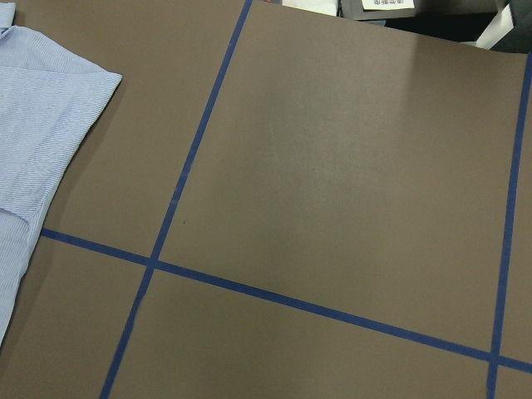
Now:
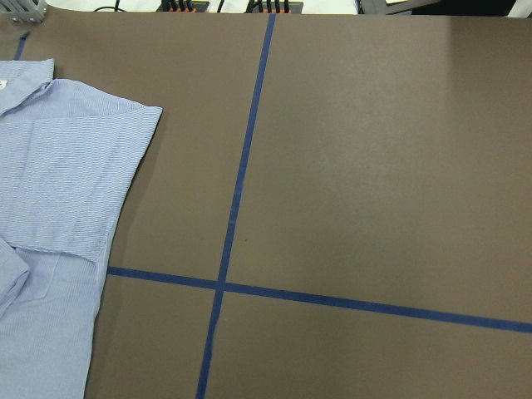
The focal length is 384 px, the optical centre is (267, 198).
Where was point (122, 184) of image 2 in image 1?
[68, 148]
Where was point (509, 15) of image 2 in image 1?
[476, 42]
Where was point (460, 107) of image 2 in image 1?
[410, 126]
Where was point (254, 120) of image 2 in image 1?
[213, 104]
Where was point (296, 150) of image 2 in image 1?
[248, 142]
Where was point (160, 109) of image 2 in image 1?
[119, 76]
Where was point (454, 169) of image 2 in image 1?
[392, 184]
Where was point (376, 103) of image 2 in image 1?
[332, 108]
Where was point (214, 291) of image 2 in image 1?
[145, 267]
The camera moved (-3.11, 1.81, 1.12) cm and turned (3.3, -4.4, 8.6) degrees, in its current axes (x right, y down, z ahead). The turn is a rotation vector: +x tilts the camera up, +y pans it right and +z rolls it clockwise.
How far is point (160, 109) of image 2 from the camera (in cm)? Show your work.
Match in image 1: (119, 76)
Lens distortion: small
Corrected for the turn = (119, 76) rotated by (-3.3, 4.4, -8.6) degrees = (140, 123)
Parallax in x = 140 - 160 = -20 px
Pixels from centre = 140 - 267 = -127 px
Depth = (focal length * move right - pixels from centre * move ahead) / parallax = (384 * (-3.11) - (-127) * 1.12) / (-20) = (-1194.24 - (-142.24)) / (-20) = -1052 / (-20) = 52.6 cm
